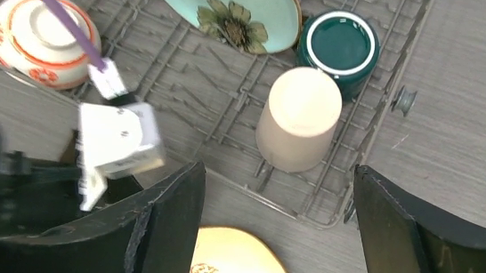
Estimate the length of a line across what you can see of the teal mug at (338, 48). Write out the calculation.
True span ~ 8.5 cm
Opposite edges: (304, 22), (371, 73)
Span in the image = sqrt((371 - 304)**2 + (73 - 22)**2) = 84 px
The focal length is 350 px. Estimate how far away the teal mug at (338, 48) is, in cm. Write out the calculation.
Depth = focal length * true span / span in the image = 350 * 8.5 / 84 = 35.4 cm
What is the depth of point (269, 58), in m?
0.45
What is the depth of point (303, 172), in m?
0.40
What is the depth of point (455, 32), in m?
0.46
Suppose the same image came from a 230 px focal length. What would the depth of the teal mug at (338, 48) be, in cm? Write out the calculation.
Depth = focal length * true span / span in the image = 230 * 8.5 / 84 = 23.3 cm
